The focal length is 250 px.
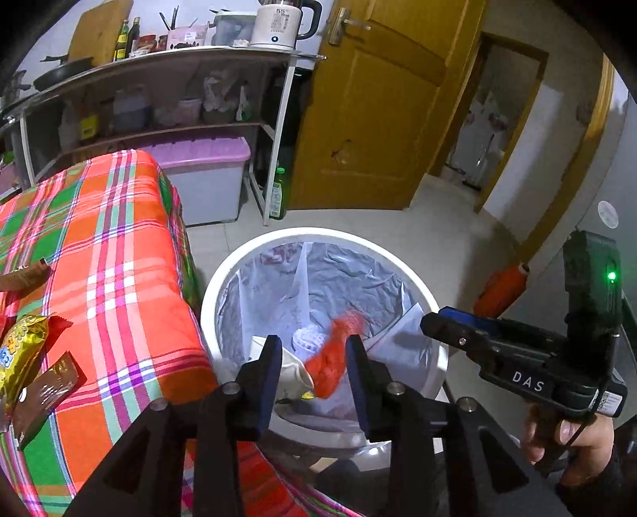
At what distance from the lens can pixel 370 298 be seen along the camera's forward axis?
0.334 meters

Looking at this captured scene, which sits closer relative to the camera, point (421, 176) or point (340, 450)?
point (340, 450)

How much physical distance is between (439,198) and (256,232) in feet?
5.486

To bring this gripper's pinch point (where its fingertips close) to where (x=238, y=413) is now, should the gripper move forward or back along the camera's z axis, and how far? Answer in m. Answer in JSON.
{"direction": "back", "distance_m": 0.061}

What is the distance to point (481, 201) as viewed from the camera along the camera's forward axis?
1.899m

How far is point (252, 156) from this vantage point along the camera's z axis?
1.147 m

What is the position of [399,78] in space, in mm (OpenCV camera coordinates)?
(368, -879, 760)

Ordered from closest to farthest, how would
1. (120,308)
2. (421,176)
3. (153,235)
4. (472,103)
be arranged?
1. (120,308)
2. (153,235)
3. (421,176)
4. (472,103)

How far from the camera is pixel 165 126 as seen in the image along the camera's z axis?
2.399 ft

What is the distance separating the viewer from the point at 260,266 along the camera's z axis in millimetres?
279

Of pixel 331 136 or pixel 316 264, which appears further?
pixel 331 136

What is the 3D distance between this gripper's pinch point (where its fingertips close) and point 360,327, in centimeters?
23.6

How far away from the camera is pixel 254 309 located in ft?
0.969

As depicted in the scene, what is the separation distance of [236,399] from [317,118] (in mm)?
1017

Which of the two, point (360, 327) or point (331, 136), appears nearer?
point (360, 327)

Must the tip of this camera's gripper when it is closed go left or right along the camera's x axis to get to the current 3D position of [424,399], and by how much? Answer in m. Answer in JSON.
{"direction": "right", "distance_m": 0.038}

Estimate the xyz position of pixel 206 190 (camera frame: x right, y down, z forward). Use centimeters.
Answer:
(-41.3, -33.3, 81.9)

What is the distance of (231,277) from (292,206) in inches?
37.63

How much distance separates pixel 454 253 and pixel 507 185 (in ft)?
3.999

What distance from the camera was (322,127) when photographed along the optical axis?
86.8cm

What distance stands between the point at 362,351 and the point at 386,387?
1.10 inches

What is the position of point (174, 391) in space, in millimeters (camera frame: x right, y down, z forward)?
(-75, 60, 104)

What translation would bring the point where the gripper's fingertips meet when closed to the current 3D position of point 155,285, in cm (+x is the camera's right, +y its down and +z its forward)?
(-11.1, -3.0, 1.3)

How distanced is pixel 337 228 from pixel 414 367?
0.958 meters

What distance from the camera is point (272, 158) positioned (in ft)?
2.618

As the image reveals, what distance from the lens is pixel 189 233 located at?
35.72 inches

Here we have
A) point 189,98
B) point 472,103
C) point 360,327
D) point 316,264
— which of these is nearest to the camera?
point 316,264
